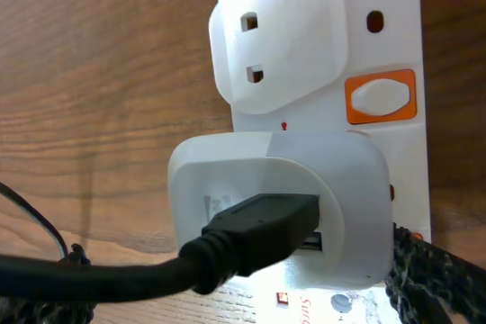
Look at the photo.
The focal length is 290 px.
What vertical jog, in the gripper's own frame, puts the fingertips in line with the white adapter at (230, 166)? Round it. 4 cm up.
